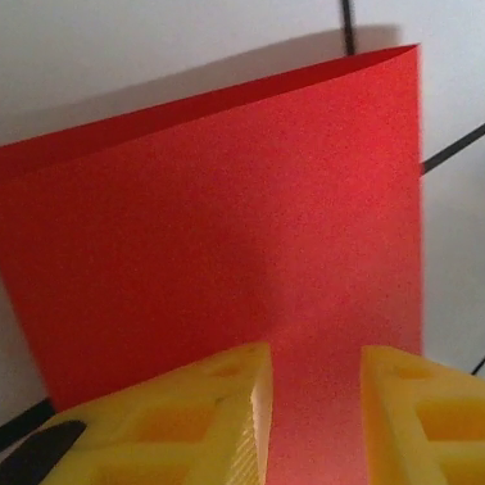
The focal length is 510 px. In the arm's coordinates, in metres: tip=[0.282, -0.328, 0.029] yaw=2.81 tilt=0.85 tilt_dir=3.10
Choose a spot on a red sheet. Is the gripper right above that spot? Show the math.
Red sheet: at (221, 220)
Going straight down, the gripper lands at: (262, 340)
Gap right in the image ≈ -0.008 m
Gap up in the image ≈ 0.028 m
Image right, in the arm's axes = (cos(yaw), sin(yaw)) = (cos(2.81), sin(2.81)) = (-0.946, 0.326)
Image up, in the arm's axes = (-sin(yaw), cos(yaw)) = (-0.326, -0.946)
Move = gap right × image right + gap up × image up = -0.008 × (-0.946, 0.326) + 0.028 × (-0.326, -0.946) = (-0.002, -0.029) m
New position = tip + move = (0.282, -0.328) + (-0.002, -0.029) = (0.280, -0.357) m
Length of the move = √((-0.002)² + (-0.029)²) = 0.029 m
Lined up (within 0.02 m)? 0.029 ≥ 0.02, so no
